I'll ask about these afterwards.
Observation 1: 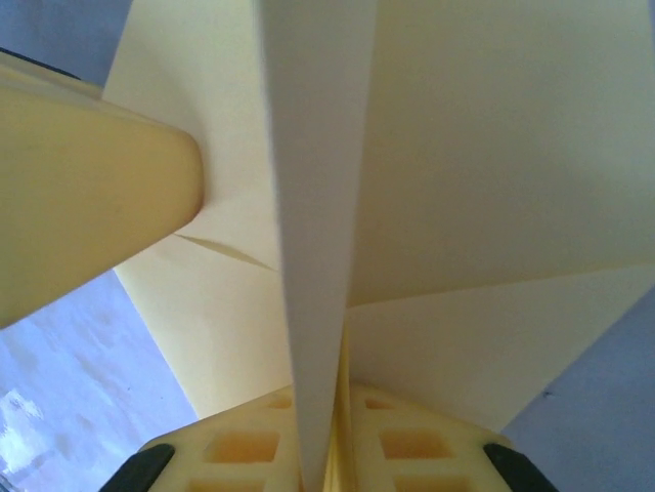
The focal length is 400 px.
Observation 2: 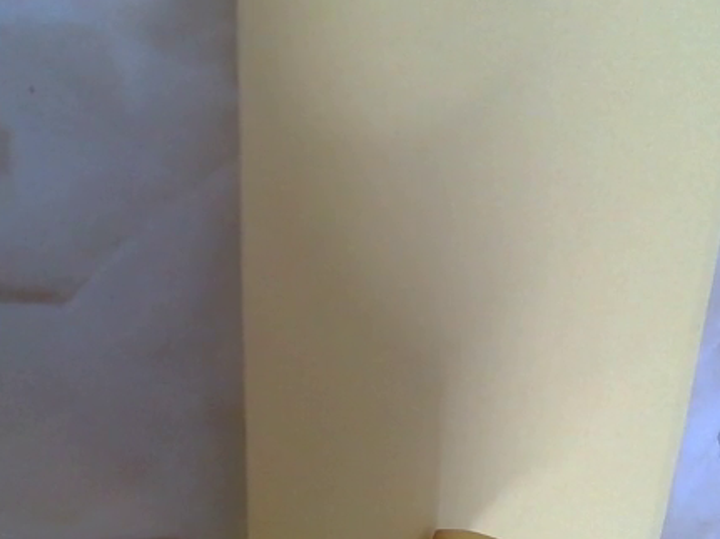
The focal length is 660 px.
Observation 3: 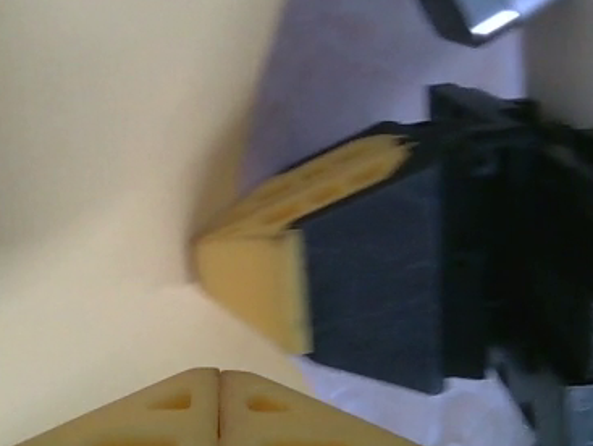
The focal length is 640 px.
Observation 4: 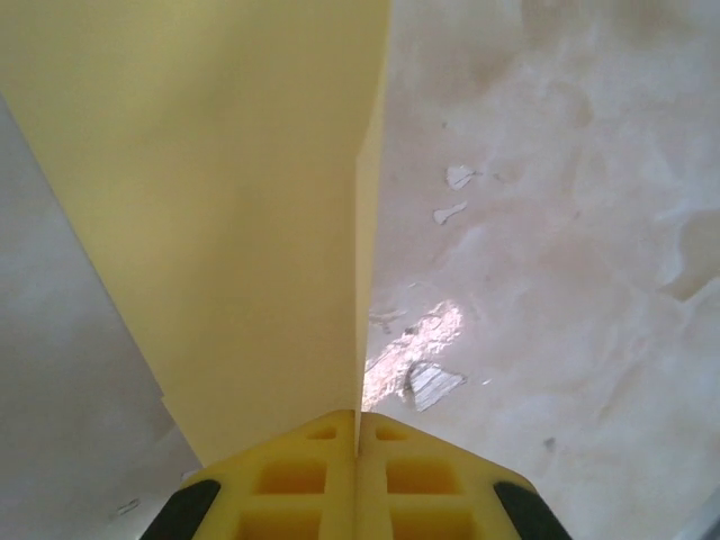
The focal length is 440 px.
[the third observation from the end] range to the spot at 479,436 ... 100 mm
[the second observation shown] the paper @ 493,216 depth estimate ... 91 mm
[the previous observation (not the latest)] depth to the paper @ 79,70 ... 143 mm
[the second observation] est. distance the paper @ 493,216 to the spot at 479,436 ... 34 mm
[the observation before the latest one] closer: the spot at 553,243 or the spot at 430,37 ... The spot at 553,243
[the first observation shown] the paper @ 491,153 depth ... 69 mm
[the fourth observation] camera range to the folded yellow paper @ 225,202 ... 103 mm
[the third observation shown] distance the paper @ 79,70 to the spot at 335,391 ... 149 mm
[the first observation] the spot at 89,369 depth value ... 150 mm
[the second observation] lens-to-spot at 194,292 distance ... 74 mm
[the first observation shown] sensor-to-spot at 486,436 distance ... 66 mm
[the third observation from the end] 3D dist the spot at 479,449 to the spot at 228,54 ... 67 mm
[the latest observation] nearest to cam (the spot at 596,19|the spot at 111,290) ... The spot at 111,290
